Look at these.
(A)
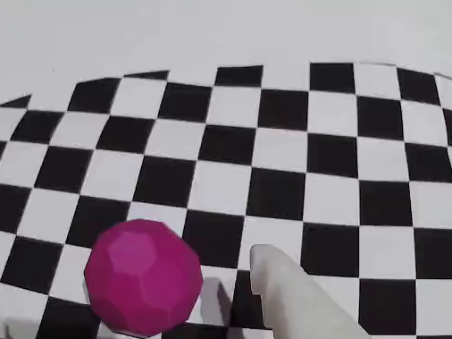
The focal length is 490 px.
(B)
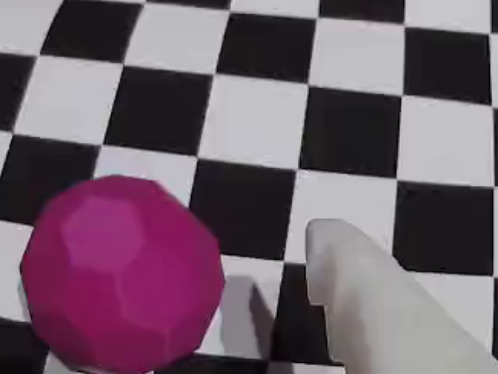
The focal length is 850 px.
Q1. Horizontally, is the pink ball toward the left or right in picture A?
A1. Left.

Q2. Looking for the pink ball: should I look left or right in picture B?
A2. Left.

